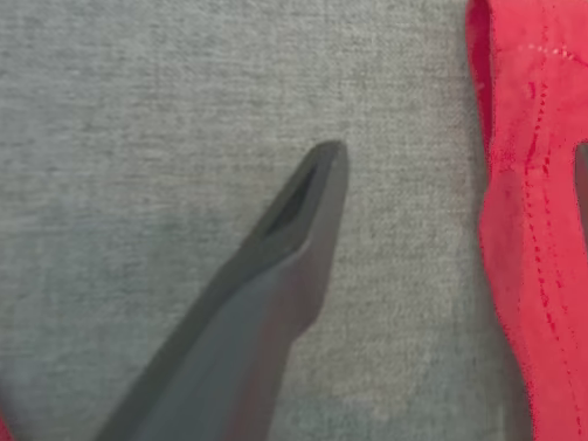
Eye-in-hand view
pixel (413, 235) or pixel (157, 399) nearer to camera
pixel (157, 399)
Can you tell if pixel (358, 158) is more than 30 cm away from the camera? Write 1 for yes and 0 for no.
0
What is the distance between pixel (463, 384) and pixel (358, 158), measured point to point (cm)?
5.3
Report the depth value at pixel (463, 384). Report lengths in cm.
12.4
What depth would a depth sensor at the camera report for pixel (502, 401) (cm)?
12.4
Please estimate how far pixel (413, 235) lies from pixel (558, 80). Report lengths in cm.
4.9
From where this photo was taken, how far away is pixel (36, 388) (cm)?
11.9
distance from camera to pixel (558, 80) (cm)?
12.0
